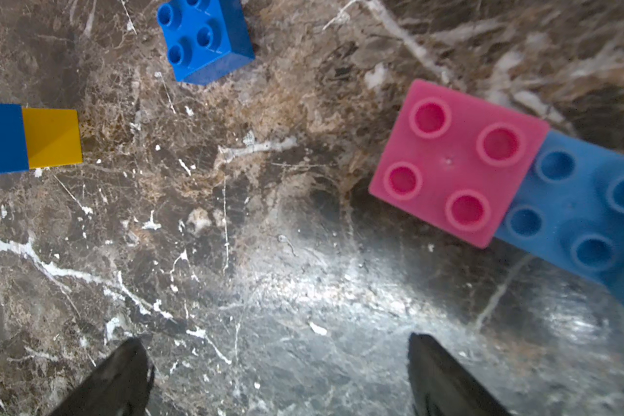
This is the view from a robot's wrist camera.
The fingertips will meet the red lego block @ (460, 151) after a gripper-frame move of 4.5 cm to the right, 5.4 cm up and 1.3 cm forward.
In the end effector's frame, the studded blue brick @ (209, 47)'s up/down displacement from the approach line is 6.9 cm up.
To reach the studded blue brick @ (209, 47), the hand has to go left.
Only counting the approach direction, the studded blue brick @ (209, 47) is forward of the fingertip plane by 7.2 cm.
